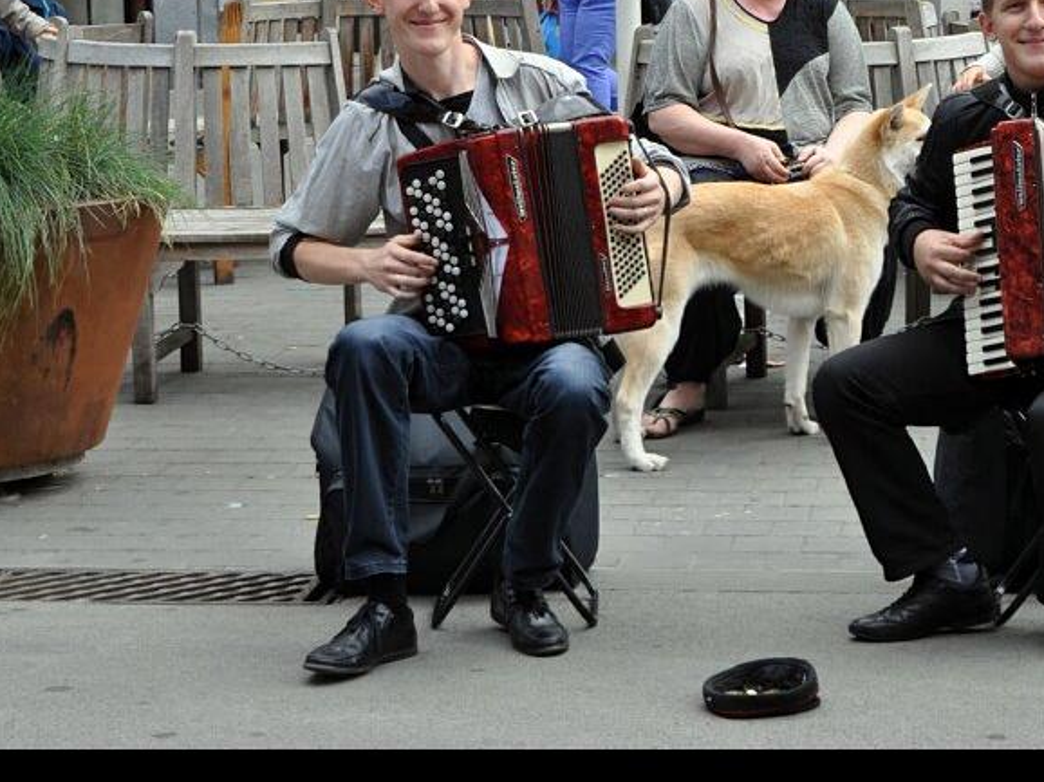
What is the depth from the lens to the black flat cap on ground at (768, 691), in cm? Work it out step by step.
Edges: (701, 694), (819, 683)
Actual span across the line of sight ~ 24.3 cm
Span in the image = sqrt((819 - 701)**2 + (694 - 683)**2) = 119 px
Focal length ~ 2100 px
Distance = focal length * actual span / span in the image = 2100 * 24.3 / 119 = 428.8 cm
